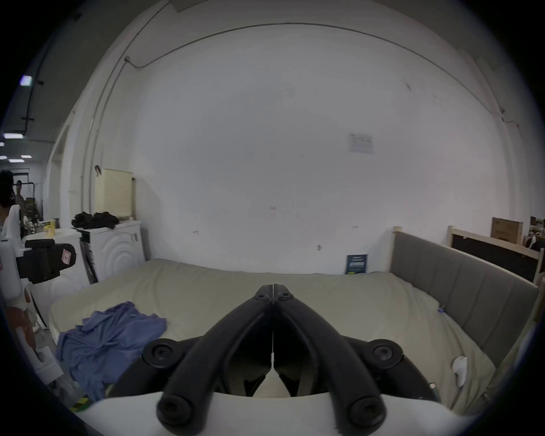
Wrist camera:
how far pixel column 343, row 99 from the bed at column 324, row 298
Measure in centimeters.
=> 143.5 centimetres.
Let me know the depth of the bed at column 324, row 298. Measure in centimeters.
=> 76.3 centimetres.
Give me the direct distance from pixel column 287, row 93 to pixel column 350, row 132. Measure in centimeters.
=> 58.3 centimetres.
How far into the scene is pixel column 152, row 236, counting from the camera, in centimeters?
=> 130.6 centimetres.
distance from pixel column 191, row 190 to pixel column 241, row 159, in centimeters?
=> 48.9 centimetres.
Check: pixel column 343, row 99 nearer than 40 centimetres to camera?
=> No.
